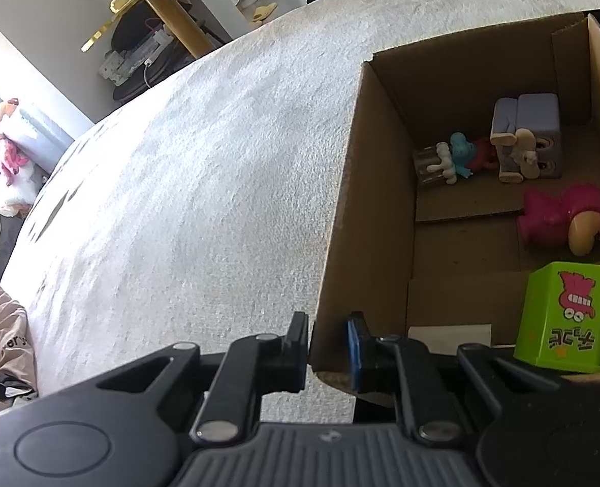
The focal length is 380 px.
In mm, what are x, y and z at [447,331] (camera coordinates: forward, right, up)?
(172, 72, -44)

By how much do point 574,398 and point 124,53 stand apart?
182.7 centimetres

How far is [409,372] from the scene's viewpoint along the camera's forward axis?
0.080 metres

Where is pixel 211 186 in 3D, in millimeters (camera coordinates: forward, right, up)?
(420, -102, 65)

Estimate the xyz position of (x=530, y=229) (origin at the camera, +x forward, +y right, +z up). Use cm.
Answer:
(16.9, 11.8, 0.7)

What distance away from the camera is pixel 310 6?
608mm

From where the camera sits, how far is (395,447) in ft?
0.175

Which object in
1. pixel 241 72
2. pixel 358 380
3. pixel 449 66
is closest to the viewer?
pixel 358 380

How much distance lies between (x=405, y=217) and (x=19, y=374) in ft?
2.003

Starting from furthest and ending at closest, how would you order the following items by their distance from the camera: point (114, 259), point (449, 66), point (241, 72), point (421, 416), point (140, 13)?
point (140, 13) > point (241, 72) > point (114, 259) > point (449, 66) > point (421, 416)

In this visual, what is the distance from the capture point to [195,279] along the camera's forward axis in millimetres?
350

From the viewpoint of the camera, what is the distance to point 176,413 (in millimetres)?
72

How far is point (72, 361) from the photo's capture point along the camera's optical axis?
42.4cm

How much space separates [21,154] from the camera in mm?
1779

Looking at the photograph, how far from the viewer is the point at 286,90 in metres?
0.458

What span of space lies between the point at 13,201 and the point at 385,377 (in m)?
2.520

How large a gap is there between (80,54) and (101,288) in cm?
140.6

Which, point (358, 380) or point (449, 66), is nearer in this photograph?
point (358, 380)

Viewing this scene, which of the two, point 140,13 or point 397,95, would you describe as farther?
point 140,13

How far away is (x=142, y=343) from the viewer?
35.1cm

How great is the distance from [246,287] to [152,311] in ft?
0.425

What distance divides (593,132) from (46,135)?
2195 mm

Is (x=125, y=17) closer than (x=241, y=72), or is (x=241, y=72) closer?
(x=241, y=72)
